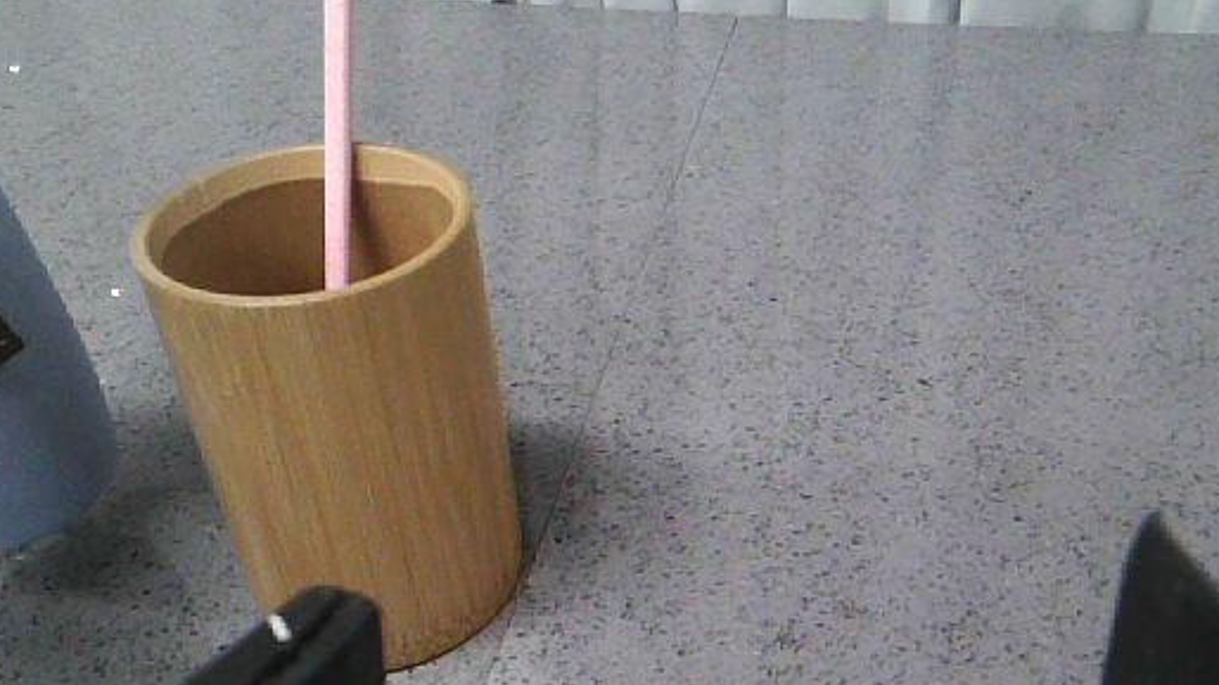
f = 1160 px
Moving the blue cup at (41, 446) horizontally to reach the bamboo cylinder at (347, 406): right or left?
A: right
B: left
A

Based on the image, is the bamboo cylinder at (347, 406) less than 3.5 cm across?
A: No
B: Yes
A

